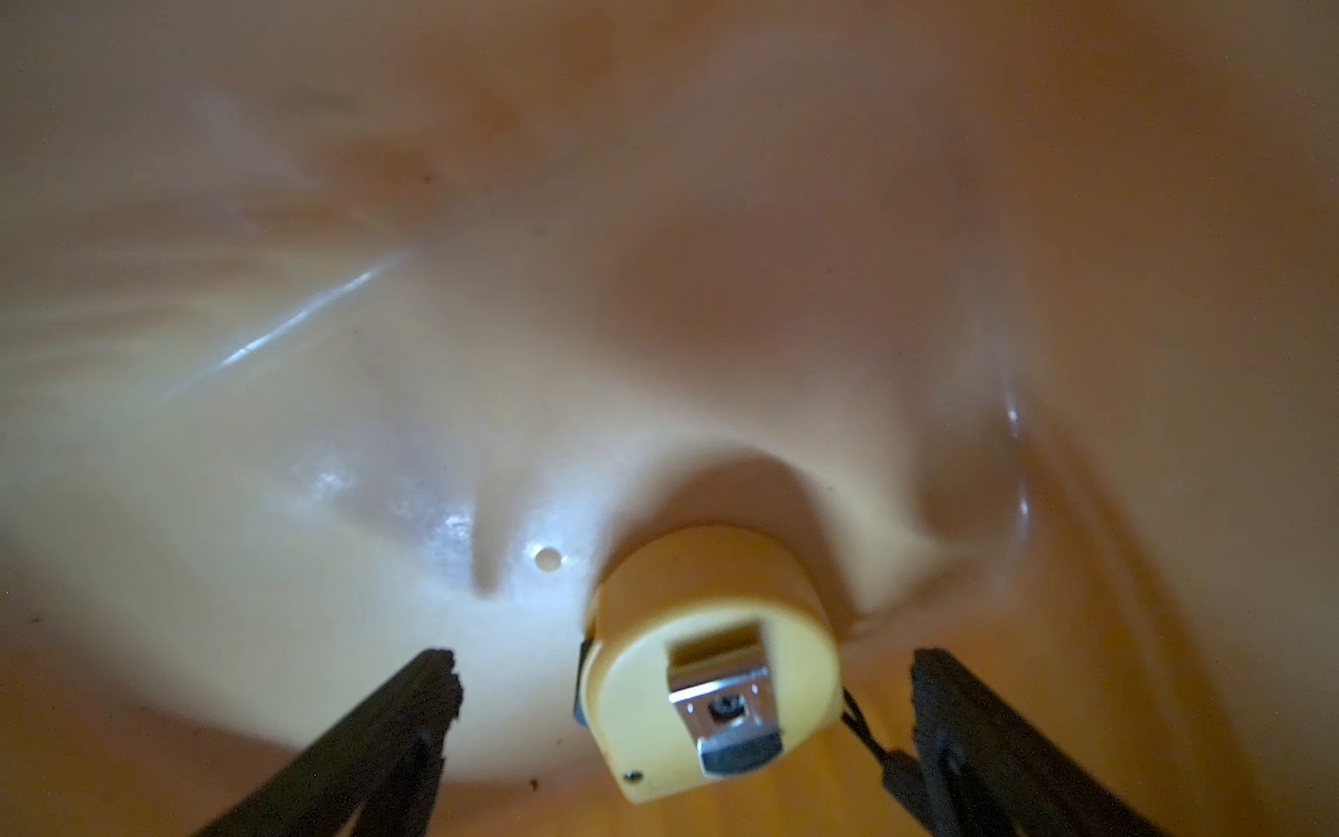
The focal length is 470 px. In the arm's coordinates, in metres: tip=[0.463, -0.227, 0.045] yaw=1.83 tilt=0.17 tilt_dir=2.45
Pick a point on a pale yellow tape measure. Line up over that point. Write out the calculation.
Pale yellow tape measure: at (714, 667)
Going straight down, the gripper lands at: (668, 644)
Error right in the picture ≈ 0.010 m
Error up in the picture ≈ -0.005 m
Picture right, in the arm's axes = (cos(yaw), sin(yaw)) = (cos(1.83), sin(1.83)) = (-0.256, 0.967)
Picture up, in the arm's axes = (-sin(yaw), cos(yaw)) = (-0.967, -0.256)
Move = error right · picture right + error up · picture up = 0.010 · (-0.256, 0.967) + (-0.005) · (-0.967, -0.256) = (0.002, 0.011) m
Goal = tip + move = (0.463, -0.227) + (0.002, 0.011) = (0.465, -0.216) m
Distance to move = √(0.002² + 0.011²) = 0.011 m
Lined up to begin with (within 0.02 m)? 0.011 < 0.02, so yes
